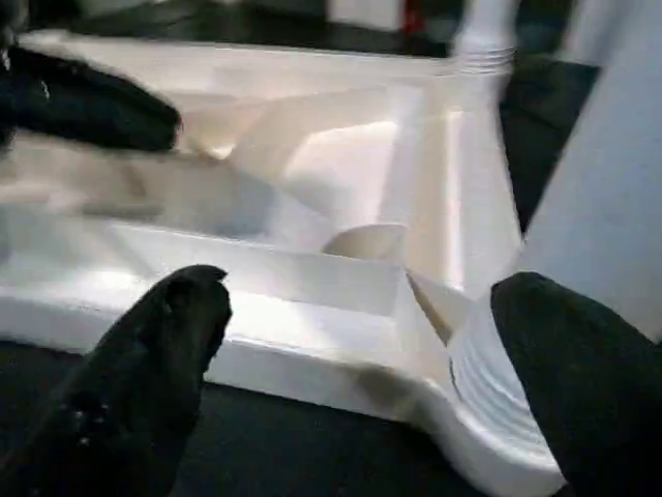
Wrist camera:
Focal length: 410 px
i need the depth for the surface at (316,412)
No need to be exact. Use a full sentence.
The scene depth at the surface at (316,412) is 0.21 m.
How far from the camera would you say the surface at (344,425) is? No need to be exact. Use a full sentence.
Seen from the camera, the surface at (344,425) lies at a depth of 0.21 m.
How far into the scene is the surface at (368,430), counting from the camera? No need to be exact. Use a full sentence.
In camera coordinates, the surface at (368,430) has a depth of 0.21 m.
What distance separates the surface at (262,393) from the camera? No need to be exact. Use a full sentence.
In camera coordinates, the surface at (262,393) has a depth of 0.22 m.
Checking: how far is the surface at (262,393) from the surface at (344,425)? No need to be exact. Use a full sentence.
The surface at (344,425) lies at a distance from the surface at (262,393) of about 0.05 m.
